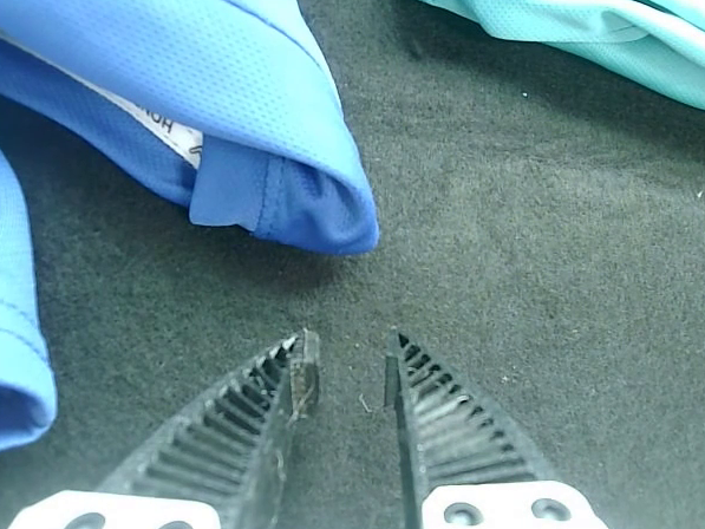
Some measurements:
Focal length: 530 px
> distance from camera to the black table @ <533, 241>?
16.2 cm
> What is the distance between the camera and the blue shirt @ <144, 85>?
10.7 cm
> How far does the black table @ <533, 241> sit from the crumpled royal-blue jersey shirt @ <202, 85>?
10.6 cm
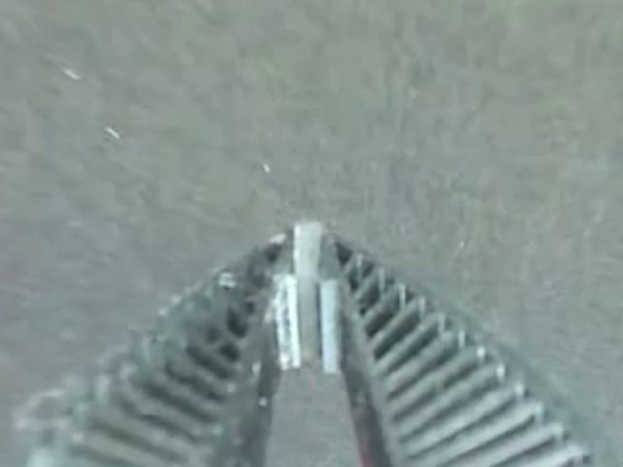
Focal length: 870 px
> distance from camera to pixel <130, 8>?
21.4 cm
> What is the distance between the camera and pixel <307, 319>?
13.0 cm
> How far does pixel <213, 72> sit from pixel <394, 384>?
13.2 cm
